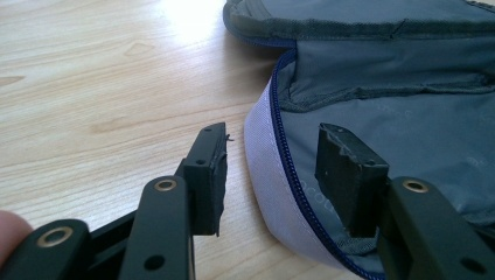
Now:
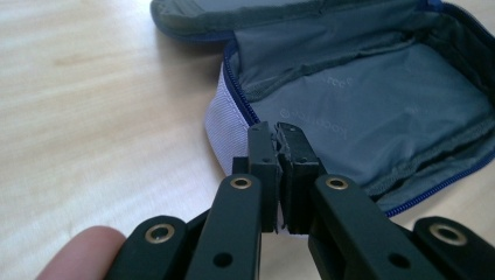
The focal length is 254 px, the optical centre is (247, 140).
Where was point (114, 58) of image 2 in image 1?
[154, 124]
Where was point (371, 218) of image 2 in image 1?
on the gripper
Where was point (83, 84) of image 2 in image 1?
[119, 156]
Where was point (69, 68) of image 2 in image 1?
[106, 135]
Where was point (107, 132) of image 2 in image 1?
hidden
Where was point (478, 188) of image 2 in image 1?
out of view
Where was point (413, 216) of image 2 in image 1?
out of view
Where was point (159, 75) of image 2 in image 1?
hidden
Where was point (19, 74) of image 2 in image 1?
[55, 142]
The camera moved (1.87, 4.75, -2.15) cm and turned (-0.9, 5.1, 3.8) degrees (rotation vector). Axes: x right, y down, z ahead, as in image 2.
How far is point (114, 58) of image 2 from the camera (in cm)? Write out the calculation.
In image 1: (154, 124)
Lens distortion: small
With the camera's turn undone = (154, 124) rotated by (0.9, -5.1, -3.8) degrees = (126, 127)
Disparity in y = 127 - 58 = 69 px
Pixels from centre = 127 - 140 = -13 px
Depth = (focal length · move down - pixels from centre · move ahead) / disparity = (254 · 4.75 - (-13) · (-2.15)) / 69 = (1206.5 - 27.95) / 69 = 1178.55 / 69 = 17.1 cm
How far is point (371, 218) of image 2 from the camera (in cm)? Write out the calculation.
In image 1: it moves with the camera, so can't triangulate
Depth ≈ 6.0 cm
